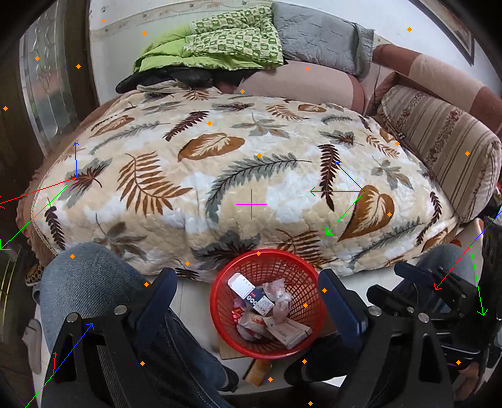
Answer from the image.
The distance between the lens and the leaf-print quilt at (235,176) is 34 cm.
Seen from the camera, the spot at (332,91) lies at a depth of 75 cm.
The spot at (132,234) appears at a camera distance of 32 cm.
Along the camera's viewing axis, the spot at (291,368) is 43 cm out.
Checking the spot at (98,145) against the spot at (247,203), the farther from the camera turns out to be the spot at (98,145).
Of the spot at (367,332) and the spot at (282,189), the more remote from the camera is the spot at (282,189).
